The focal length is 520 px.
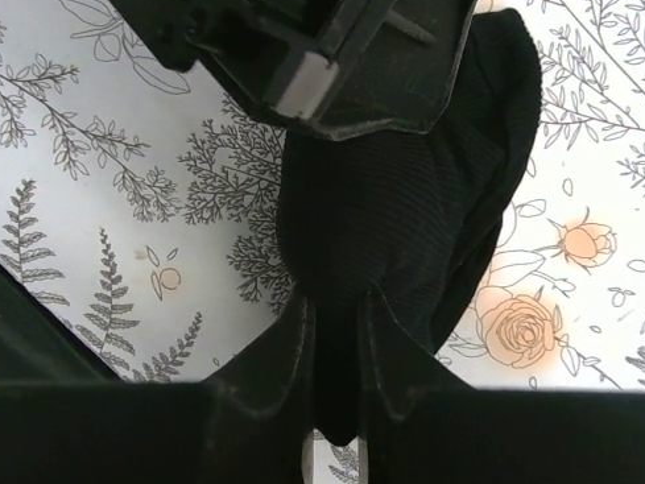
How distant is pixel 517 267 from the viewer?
180 mm

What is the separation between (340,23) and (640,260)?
6.38 inches

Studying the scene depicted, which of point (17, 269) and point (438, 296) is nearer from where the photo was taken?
point (438, 296)

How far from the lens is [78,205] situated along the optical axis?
17.7cm

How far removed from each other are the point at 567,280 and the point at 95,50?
0.178m

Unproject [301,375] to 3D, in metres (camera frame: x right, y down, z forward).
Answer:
(-0.003, 0.022, 0.085)

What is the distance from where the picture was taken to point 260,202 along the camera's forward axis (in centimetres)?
17.7

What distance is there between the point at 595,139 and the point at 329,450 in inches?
5.72

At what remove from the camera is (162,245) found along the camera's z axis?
179mm

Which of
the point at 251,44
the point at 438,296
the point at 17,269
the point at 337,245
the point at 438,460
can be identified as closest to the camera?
the point at 438,460

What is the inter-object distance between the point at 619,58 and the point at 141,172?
166 millimetres

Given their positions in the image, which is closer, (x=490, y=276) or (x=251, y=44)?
(x=251, y=44)

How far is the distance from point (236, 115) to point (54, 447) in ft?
0.492

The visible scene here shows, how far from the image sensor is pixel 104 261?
180mm

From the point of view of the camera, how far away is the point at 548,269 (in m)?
0.180

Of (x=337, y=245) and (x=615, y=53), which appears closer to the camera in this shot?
(x=337, y=245)

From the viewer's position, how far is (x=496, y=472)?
1.23 inches

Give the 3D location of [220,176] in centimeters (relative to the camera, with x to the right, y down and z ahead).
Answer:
(-3.4, -2.2, 17.5)

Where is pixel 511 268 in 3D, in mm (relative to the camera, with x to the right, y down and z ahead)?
(66, 9, 180)

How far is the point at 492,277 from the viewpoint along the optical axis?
7.11 inches

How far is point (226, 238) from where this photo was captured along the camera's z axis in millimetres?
178

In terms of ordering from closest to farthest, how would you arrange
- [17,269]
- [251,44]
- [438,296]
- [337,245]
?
[251,44], [337,245], [438,296], [17,269]

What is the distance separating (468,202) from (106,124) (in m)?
0.121
